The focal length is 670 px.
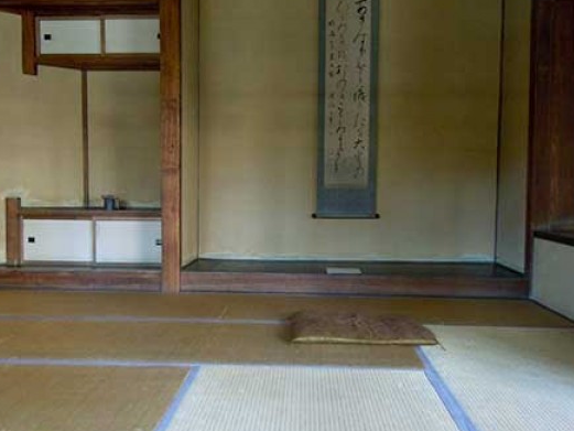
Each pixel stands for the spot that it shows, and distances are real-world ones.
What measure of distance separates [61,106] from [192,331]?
123 inches

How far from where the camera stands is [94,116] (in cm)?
603

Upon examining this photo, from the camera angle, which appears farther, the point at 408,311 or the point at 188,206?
the point at 188,206

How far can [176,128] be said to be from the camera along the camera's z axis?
5.01 m

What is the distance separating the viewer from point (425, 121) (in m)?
5.87

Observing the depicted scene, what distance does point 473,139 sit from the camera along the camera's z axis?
5849mm

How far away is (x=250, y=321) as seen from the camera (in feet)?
13.0

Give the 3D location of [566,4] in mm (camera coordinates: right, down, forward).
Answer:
(1906, -1434, 4682)

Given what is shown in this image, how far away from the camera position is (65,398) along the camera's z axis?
8.25ft

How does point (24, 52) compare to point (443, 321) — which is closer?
point (443, 321)

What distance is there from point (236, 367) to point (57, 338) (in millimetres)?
1077

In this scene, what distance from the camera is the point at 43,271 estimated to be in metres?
5.07

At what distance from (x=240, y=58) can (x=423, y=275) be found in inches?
97.0

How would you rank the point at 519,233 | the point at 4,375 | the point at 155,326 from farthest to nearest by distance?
the point at 519,233 → the point at 155,326 → the point at 4,375

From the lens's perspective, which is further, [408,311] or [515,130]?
[515,130]

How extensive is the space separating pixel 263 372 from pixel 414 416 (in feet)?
2.50

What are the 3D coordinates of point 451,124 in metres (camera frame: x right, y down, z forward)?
(1.41, -0.79, 5.86)

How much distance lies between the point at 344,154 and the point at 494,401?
11.5ft

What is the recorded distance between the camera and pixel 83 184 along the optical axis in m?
6.01

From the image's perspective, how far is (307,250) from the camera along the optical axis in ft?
19.5

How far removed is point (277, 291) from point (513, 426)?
2804mm

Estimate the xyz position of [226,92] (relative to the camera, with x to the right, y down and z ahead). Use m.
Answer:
(-0.54, -1.09, 5.93)

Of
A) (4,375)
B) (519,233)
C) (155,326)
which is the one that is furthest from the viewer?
(519,233)
